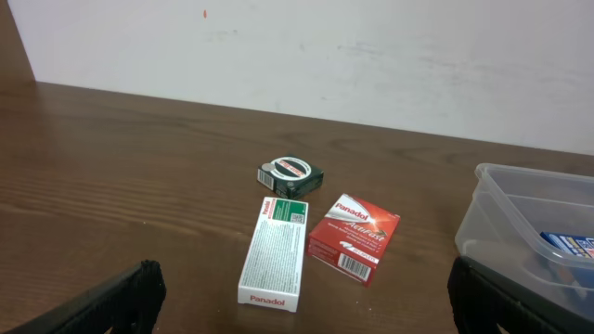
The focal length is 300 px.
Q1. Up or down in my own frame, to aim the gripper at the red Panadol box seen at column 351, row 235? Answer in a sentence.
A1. For pointing at the red Panadol box seen at column 351, row 235, the required vertical shift in gripper coordinates is down.

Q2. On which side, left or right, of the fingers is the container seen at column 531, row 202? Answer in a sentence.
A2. To center on the container seen at column 531, row 202, the arm must translate right.

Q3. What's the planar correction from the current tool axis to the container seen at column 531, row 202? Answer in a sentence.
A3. The in-plane displacement from the gripper axis to the container seen at column 531, row 202 amounts to 265 mm right and 113 mm down.

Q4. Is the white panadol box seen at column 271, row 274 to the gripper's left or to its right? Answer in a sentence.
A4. Measured against the claw, the white panadol box seen at column 271, row 274 lies left.

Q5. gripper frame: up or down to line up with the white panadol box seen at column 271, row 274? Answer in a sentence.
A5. In gripper coordinates, the vertical direction toward the white panadol box seen at column 271, row 274 is down.

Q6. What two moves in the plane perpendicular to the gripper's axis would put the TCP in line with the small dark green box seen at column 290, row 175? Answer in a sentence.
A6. The alignment correction needed for the small dark green box seen at column 290, row 175 in gripper coordinates is 12 mm left and 104 mm down.

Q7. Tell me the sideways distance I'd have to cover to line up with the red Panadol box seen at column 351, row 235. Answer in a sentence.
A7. The horizontal offset in the image from the tool tip to the red Panadol box seen at column 351, row 235 is 52 mm right.

